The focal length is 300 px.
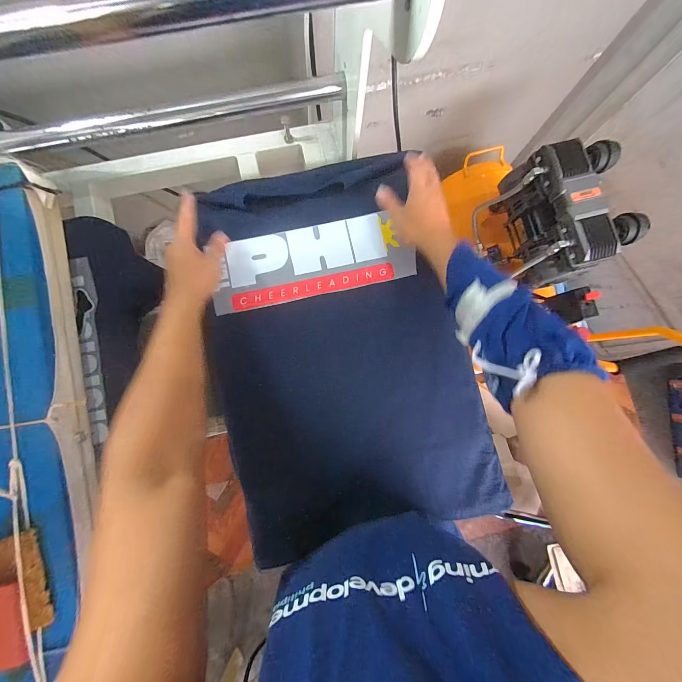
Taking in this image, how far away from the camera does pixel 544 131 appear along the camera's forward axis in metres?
1.04

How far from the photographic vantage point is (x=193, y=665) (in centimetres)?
21.2

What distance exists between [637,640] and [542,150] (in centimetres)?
83.1

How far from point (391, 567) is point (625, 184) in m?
1.29

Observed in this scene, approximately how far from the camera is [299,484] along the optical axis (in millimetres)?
477

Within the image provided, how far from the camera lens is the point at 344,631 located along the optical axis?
21.3cm

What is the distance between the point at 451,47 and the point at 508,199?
36.6cm

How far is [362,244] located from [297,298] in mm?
145

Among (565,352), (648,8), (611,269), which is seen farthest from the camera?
(611,269)

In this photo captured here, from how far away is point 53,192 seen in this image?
1.312 ft

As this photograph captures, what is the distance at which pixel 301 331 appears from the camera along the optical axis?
0.50 metres

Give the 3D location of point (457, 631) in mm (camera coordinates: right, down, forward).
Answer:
(81, 203, 206)

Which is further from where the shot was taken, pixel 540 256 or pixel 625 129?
pixel 625 129

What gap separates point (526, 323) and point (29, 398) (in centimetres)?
56.6

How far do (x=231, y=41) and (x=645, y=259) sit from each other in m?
1.37

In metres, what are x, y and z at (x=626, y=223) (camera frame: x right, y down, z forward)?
(0.613, -0.253, 0.637)

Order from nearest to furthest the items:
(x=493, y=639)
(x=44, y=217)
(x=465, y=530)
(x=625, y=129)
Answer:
(x=493, y=639), (x=44, y=217), (x=625, y=129), (x=465, y=530)

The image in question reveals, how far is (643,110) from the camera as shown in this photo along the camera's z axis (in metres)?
0.82

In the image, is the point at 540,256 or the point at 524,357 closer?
the point at 524,357

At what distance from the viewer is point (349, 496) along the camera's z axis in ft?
1.53

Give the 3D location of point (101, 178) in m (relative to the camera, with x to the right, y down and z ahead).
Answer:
(-0.524, -0.355, 0.655)

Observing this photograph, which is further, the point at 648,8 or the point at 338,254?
the point at 648,8

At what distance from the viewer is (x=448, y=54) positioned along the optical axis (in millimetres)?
693
